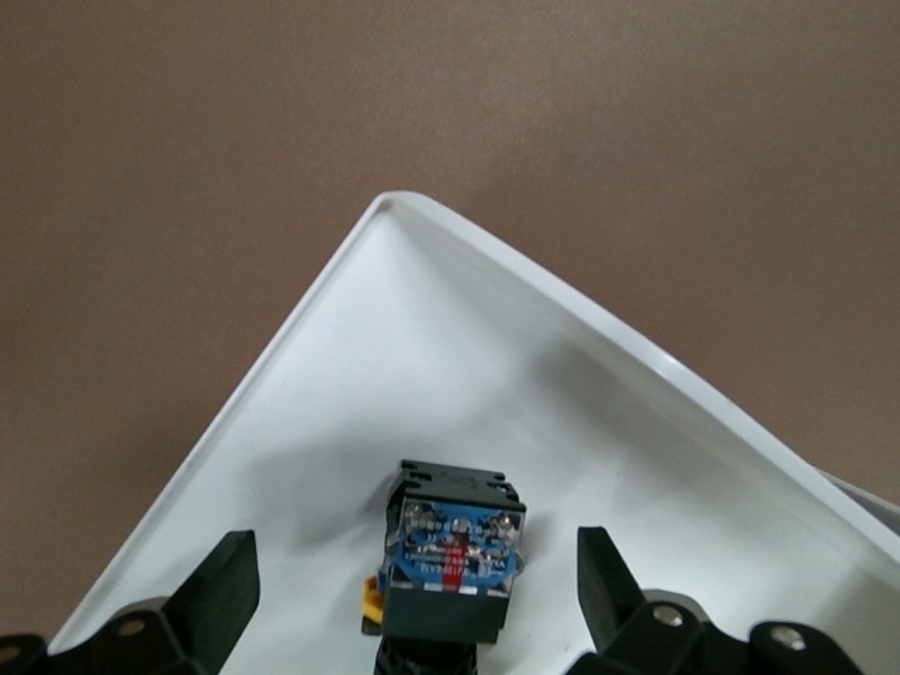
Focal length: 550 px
Tell me whether the shallow white tray located at (423, 353) needs to go down or up in the image to reach the button. Answer: Down.
Estimate the width of the button: is it below 2.5 inches? Answer: Yes.
